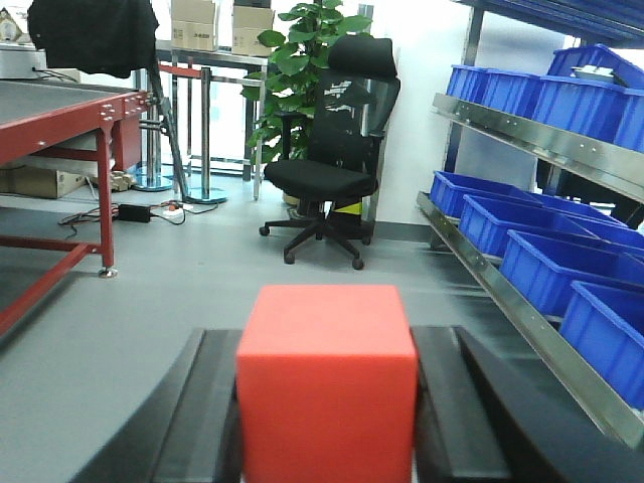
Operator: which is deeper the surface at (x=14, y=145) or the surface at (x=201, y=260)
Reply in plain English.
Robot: Of the surface at (x=14, y=145) and the surface at (x=201, y=260), the one with the larger depth is the surface at (x=201, y=260).
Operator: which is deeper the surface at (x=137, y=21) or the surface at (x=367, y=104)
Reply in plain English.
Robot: Of the surface at (x=137, y=21) and the surface at (x=367, y=104), the one with the larger depth is the surface at (x=367, y=104).
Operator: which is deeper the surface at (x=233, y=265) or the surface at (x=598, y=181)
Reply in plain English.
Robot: Of the surface at (x=233, y=265) and the surface at (x=598, y=181), the one with the larger depth is the surface at (x=233, y=265).
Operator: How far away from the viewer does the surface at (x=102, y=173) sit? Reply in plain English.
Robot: The depth of the surface at (x=102, y=173) is 2.18 m.
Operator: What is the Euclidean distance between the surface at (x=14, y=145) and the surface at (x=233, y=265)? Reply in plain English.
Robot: The 3D distance between the surface at (x=14, y=145) and the surface at (x=233, y=265) comes to 1.28 m.
